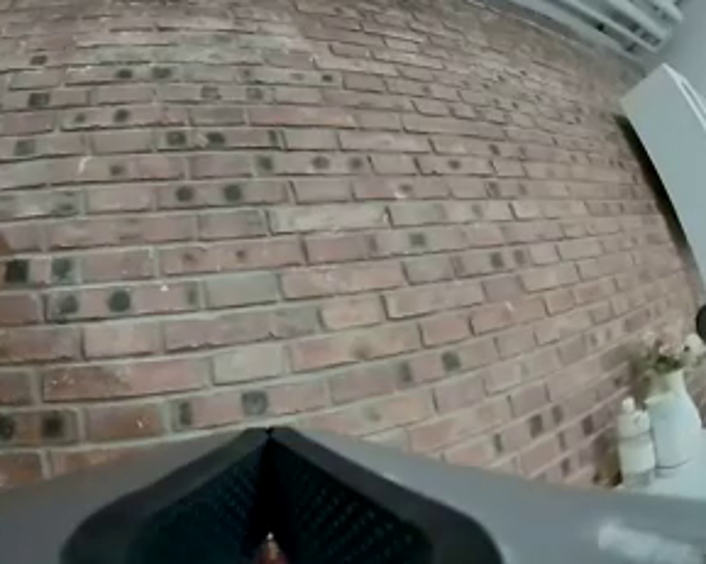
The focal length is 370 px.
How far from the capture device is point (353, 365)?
59.8 cm

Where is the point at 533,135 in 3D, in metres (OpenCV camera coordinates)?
(0.552, -0.416, 1.040)

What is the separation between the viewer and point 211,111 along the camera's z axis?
0.62m

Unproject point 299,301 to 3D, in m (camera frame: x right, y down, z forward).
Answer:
(-0.084, 0.032, 0.588)

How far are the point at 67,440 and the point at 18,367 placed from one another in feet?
0.41

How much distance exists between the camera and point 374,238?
0.68 metres

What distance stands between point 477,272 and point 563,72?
1.17 meters

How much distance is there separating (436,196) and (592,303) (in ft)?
1.69

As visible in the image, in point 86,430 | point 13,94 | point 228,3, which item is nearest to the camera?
point 86,430

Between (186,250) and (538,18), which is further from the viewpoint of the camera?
(538,18)

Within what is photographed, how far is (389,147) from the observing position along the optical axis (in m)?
0.77

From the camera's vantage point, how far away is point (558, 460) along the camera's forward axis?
73.2 centimetres

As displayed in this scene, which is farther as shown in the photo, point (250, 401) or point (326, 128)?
point (326, 128)

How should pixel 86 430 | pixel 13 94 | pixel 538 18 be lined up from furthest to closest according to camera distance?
pixel 538 18, pixel 13 94, pixel 86 430

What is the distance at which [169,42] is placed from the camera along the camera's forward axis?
0.62 m

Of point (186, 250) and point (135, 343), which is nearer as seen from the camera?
point (135, 343)

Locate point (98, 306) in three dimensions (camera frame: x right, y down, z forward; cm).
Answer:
(-36.0, 4.4, 44.8)

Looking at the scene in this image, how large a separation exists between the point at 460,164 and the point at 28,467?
994mm

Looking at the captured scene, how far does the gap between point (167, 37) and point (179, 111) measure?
227 mm

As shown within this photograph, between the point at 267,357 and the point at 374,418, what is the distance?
19.9 centimetres

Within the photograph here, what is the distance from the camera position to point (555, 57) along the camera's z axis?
1.37m

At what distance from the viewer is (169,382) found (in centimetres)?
46.8

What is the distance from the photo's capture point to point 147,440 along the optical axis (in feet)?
1.43
